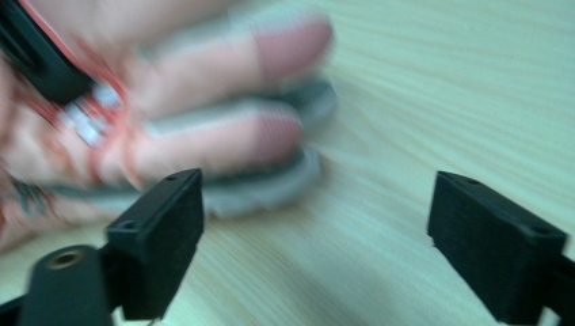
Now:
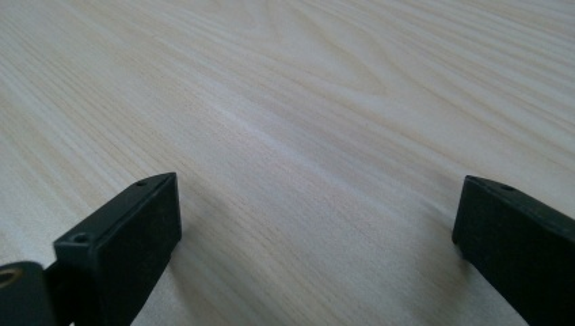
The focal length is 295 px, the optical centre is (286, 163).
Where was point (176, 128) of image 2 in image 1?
hidden
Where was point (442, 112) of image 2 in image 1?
[410, 164]
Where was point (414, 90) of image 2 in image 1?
[389, 148]
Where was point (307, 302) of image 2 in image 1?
[307, 304]
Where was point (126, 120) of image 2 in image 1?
hidden
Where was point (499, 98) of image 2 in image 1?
[454, 153]
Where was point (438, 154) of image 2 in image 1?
[405, 196]
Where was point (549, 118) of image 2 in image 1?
[491, 168]
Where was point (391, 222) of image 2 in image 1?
[368, 247]
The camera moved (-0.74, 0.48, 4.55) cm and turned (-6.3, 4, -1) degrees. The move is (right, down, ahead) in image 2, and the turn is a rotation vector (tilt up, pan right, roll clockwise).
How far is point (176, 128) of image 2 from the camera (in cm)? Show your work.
In image 1: hidden, so can't triangulate
Depth ≈ 12.0 cm
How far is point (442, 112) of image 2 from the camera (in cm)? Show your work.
In image 1: (410, 164)
Lens distortion: small
Without the rotation = (410, 164) rotated by (6.3, -4, 1) degrees = (387, 134)
Parallax in x = 387 - 442 = -55 px
Pixels from centre = 387 - 286 = 101 px
Depth = (focal length × move right - pixels from centre × move ahead) / parallax = (295 × (-0.74) - 101 × 4.55) / (-55) = (-218.3 - 459.55) / (-55) = -677.85 / (-55) = 12.3 cm
